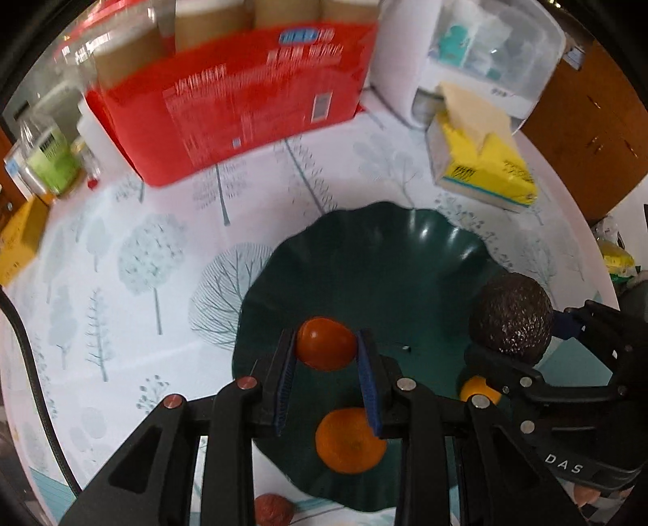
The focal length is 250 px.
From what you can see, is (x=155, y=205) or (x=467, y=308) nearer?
(x=467, y=308)

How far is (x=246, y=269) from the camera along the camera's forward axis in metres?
0.20

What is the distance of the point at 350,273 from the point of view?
0.623 feet

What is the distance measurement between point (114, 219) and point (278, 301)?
0.23m

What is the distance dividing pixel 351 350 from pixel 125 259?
0.23 metres

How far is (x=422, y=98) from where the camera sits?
0.23 metres

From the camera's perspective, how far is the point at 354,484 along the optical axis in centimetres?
12.4

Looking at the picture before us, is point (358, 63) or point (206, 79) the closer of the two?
point (206, 79)

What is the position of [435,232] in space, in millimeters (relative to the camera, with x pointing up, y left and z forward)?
(36, -96, 194)

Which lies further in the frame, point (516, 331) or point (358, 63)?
point (358, 63)

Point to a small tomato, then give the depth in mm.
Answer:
[326, 344], 103 mm

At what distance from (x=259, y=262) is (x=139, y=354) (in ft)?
0.44

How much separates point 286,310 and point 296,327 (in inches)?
0.55

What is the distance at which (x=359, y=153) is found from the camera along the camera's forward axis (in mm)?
254

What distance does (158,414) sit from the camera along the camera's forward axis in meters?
0.05

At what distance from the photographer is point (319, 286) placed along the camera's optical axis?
183 mm

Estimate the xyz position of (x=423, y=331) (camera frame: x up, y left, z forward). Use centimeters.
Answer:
(-4.4, -7.7, 17.7)

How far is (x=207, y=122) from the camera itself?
17.7 centimetres

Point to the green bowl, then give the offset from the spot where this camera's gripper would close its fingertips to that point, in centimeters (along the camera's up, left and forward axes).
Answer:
[405, 251], offset (5.4, -6.8, 6.6)
